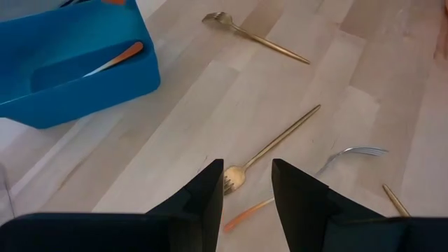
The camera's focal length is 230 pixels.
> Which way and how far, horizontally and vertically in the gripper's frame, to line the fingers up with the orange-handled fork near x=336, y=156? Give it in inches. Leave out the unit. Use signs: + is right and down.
4.7, 2.6
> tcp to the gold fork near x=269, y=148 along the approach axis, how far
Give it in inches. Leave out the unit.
5.9
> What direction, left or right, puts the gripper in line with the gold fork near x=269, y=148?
right
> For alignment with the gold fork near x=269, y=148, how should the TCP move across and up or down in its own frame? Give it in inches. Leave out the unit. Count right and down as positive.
1.6, 2.4
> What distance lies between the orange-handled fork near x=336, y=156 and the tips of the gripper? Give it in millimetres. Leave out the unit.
198
